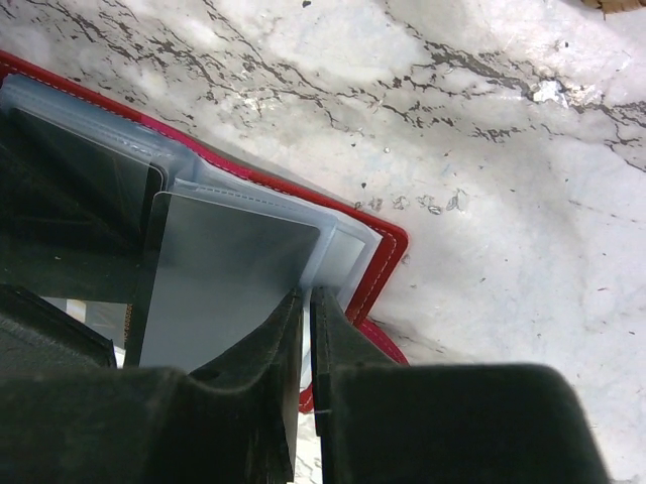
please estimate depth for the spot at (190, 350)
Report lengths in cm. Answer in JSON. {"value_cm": 15.8}
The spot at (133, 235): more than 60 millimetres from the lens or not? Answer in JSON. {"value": true}
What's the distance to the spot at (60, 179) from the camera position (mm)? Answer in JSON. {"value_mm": 127}
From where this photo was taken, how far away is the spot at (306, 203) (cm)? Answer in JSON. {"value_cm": 13.4}
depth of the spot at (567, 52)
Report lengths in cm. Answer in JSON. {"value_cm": 10.2}
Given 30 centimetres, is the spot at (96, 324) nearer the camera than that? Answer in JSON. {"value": true}
